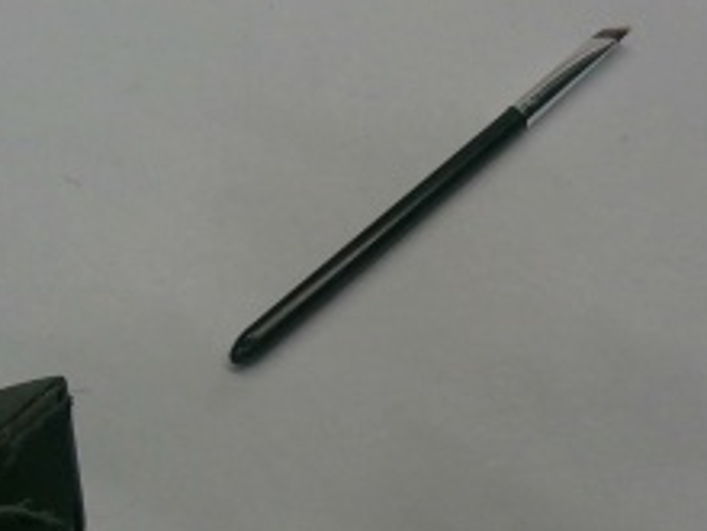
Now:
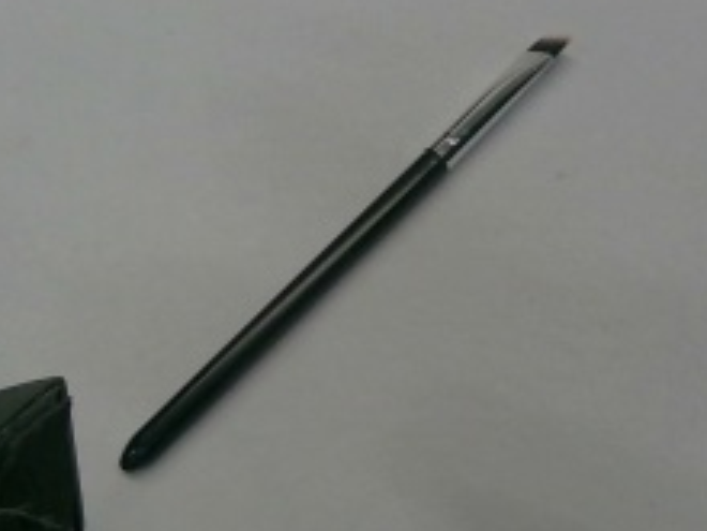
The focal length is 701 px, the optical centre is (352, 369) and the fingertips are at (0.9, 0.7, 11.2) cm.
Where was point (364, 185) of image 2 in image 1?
[451, 136]
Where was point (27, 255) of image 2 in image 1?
[138, 181]
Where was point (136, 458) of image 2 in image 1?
[242, 355]
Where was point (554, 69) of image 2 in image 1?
[617, 52]
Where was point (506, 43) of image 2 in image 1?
[574, 29]
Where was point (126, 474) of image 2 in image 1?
[233, 368]
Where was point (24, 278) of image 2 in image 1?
[135, 200]
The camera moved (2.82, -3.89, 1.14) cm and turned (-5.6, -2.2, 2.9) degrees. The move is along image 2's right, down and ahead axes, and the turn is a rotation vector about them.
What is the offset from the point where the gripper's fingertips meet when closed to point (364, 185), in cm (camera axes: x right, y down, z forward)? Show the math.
In image 1: (451, 136)
Lens distortion: small
Without the rotation = (451, 136) rotated by (5.6, 2.2, -2.9) degrees = (469, 50)
Parallax in y = 50 - 185 = -135 px
Pixels from centre = 50 - 369 = -319 px
Depth = (focal length * move down - pixels from centre * move ahead) / parallax = (701 * (-3.89) - (-319) * 1.14) / (-135) = (-2726.89 - (-363.66)) / (-135) = -2363.23 / (-135) = 17.5 cm
Right of the camera = (x - centre x) * depth / focal length = (364 - 352) * 17.5 / 701 = 0.3 cm
Down from the camera = (y - centre y) * depth / focal length = (185 - 369) * 17.5 / 701 = -4.6 cm
Offset = (right, down, depth) - fingertips = (0.3, -4.6, 17.5) - (0.9, 0.7, 11.2) = (-0.6, -5.3, 6.3) cm
Between the fingers? no
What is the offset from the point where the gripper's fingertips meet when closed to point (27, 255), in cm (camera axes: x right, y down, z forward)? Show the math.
In image 1: (138, 181)
Lens distortion: small
Without the rotation = (138, 181) rotated by (5.6, 2.2, -2.9) degrees = (150, 119)
Parallax in y = 119 - 255 = -136 px
Pixels from centre = 119 - 369 = -250 px
Depth = (focal length * move down - pixels from centre * move ahead) / parallax = (701 * (-3.89) - (-250) * 1.14) / (-136) = (-2726.89 - (-285)) / (-136) = -2441.89 / (-136) = 18.0 cm
Right of the camera = (x - centre x) * depth / focal length = (27 - 352) * 18.0 / 701 = -8.3 cm
Down from the camera = (y - centre y) * depth / focal length = (255 - 369) * 18.0 / 701 = -2.9 cm
Offset = (right, down, depth) - fingertips = (-8.3, -2.9, 18.0) - (0.9, 0.7, 11.2) = (-9.2, -3.6, 6.8) cm
Between the fingers? no
